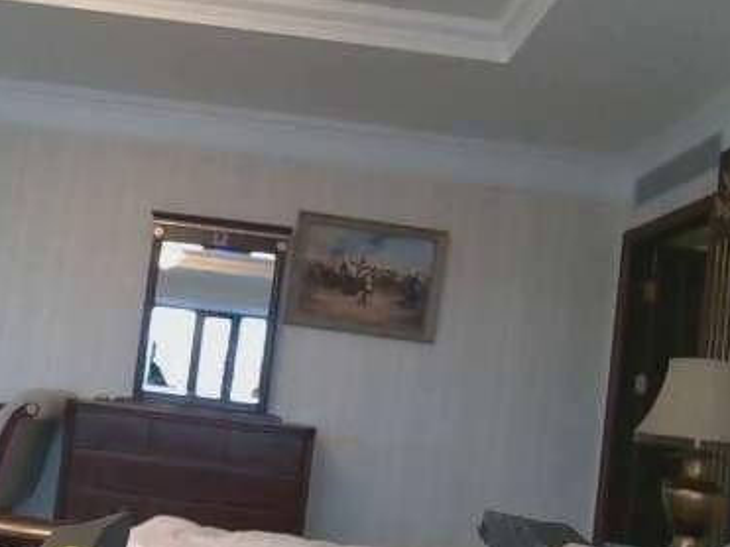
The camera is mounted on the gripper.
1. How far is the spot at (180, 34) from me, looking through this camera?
3.44 metres
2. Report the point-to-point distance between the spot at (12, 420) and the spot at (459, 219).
2.55 metres
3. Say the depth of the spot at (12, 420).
3.18 metres
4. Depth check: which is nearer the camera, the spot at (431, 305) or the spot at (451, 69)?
The spot at (451, 69)
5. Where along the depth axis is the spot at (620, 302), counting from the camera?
4.36 metres
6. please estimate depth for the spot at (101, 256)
4.08 metres
